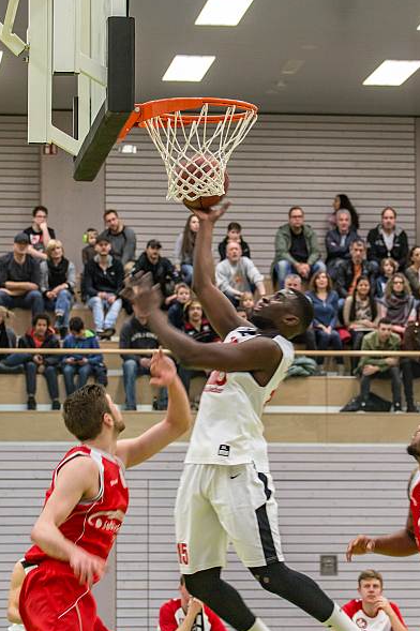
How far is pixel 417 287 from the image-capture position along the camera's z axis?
1731 cm

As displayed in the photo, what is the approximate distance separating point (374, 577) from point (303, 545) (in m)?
2.94

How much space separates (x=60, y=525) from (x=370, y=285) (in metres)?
11.6

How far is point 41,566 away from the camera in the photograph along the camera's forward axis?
584 cm

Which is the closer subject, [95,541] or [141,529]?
[95,541]

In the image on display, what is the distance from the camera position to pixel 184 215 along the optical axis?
20557 millimetres

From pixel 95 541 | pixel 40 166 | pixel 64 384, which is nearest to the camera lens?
pixel 95 541

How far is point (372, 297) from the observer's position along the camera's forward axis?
16.7m

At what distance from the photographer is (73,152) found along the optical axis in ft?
21.4

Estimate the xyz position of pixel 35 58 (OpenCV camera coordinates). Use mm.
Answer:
(-919, -1358, 6764)

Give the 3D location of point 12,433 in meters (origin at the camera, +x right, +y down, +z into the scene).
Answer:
(-2.29, 1.36, 14.76)

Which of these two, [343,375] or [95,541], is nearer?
[95,541]

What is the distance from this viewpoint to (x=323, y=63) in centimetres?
1792

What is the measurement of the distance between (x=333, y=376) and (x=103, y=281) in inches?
161

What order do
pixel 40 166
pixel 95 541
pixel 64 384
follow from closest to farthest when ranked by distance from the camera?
pixel 95 541 → pixel 64 384 → pixel 40 166

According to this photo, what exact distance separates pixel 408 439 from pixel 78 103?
30.2ft

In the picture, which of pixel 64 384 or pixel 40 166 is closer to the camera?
pixel 64 384

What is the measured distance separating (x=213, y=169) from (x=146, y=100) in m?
12.6

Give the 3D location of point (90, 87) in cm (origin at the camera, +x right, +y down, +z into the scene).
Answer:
(-60, -114, 642)

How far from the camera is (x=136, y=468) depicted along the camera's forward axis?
15315 mm

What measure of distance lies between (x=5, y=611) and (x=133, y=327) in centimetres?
368

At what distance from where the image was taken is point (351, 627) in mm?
6691

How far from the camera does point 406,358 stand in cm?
1438
